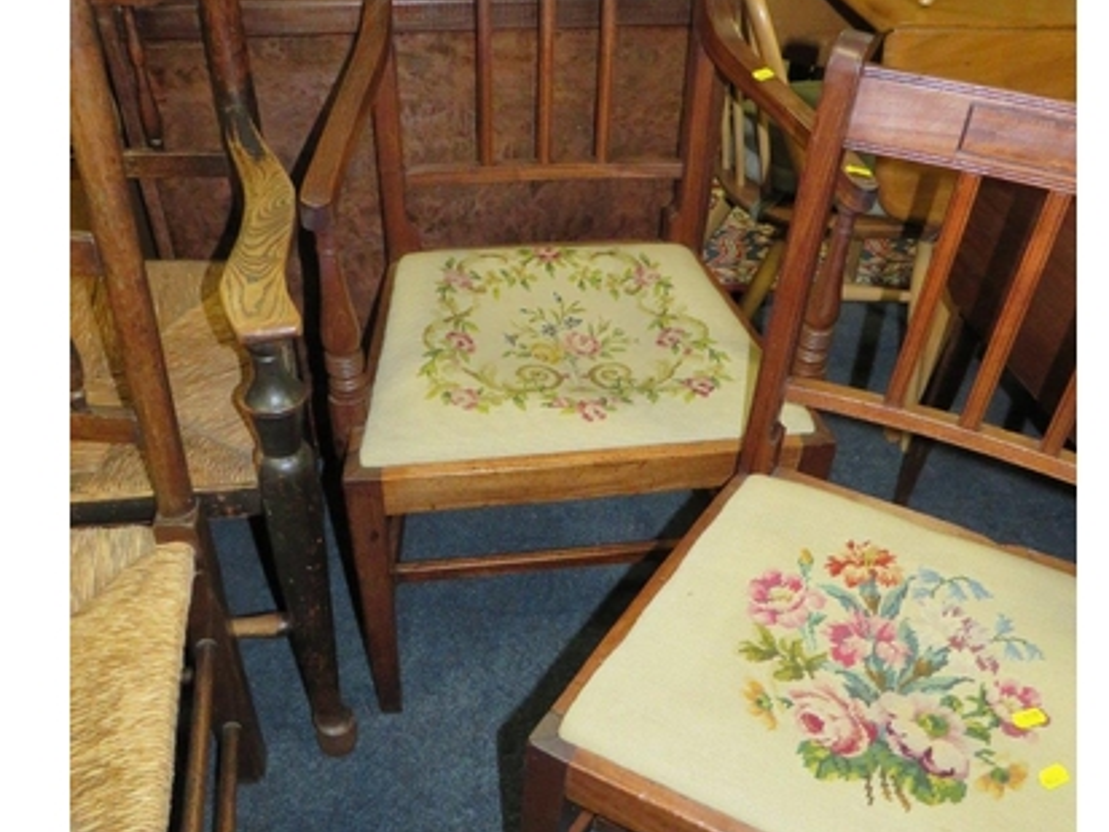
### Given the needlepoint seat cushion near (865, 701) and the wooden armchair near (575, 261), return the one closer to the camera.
needlepoint seat cushion

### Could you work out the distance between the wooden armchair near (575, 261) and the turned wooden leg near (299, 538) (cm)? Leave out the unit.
48.6

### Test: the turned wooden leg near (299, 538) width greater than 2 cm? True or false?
true

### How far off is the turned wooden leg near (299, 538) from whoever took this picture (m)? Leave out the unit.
1.162

